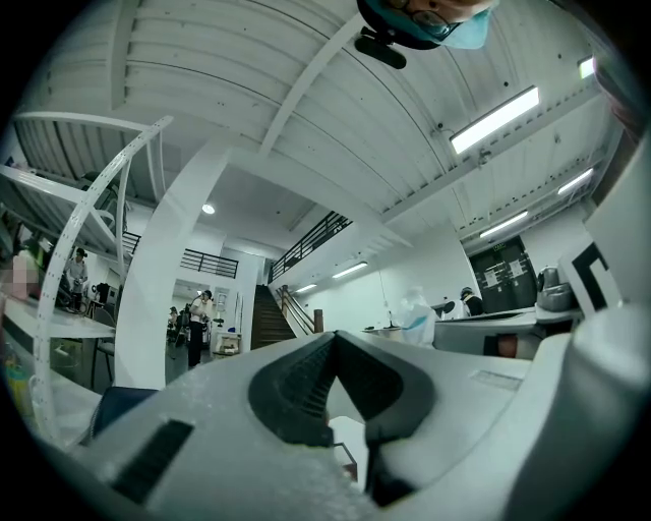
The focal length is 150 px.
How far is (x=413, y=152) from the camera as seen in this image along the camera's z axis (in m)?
1.428

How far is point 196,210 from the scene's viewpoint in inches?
33.73

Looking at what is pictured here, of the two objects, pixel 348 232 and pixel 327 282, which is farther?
pixel 327 282

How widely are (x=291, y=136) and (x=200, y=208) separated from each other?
42.62 inches

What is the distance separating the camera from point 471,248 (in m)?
3.384

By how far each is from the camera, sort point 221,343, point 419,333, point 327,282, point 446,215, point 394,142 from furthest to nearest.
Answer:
point 327,282 → point 446,215 → point 221,343 → point 394,142 → point 419,333

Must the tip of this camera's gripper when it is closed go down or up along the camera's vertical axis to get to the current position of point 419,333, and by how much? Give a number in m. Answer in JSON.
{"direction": "down", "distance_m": 0.022}

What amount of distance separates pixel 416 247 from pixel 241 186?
5030 mm

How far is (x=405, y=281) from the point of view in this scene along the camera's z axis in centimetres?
305.8

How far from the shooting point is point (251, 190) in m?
4.259

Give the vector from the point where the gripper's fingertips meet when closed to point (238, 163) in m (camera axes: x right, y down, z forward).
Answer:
(-0.890, -0.983, 1.132)

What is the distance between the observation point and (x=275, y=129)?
1.084 metres

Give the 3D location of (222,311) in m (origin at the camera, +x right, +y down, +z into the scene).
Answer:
(-3.384, 1.735, 4.183)

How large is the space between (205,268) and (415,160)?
20.999ft

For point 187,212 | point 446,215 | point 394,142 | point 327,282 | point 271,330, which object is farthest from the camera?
point 327,282

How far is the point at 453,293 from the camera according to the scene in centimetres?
229.3

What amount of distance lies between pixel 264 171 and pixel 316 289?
4159 millimetres

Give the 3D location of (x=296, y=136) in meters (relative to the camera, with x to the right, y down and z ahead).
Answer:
(-0.317, -1.212, 1.286)

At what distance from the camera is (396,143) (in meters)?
1.362

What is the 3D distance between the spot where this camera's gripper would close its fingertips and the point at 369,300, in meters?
3.738

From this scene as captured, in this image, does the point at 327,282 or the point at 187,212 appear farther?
the point at 327,282

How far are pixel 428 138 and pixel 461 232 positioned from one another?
8.826 feet

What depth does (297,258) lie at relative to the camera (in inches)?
187.21

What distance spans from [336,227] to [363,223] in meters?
1.289

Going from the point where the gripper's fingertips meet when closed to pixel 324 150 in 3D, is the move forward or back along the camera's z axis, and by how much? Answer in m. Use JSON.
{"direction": "forward", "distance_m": 1.334}

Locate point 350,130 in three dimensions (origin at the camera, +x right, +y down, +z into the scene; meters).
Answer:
(0.220, -1.260, 1.257)
